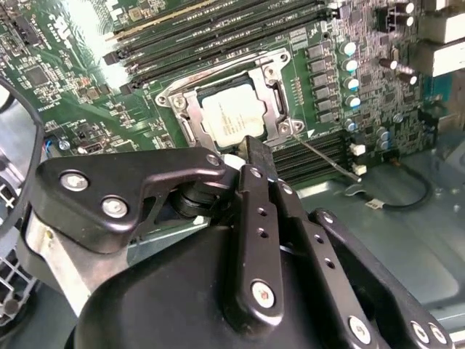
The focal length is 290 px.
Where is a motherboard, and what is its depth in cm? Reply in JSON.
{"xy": [120, 75], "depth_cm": 20.2}
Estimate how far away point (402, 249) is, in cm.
19.4
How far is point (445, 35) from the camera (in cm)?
18.0
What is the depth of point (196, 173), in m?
0.104
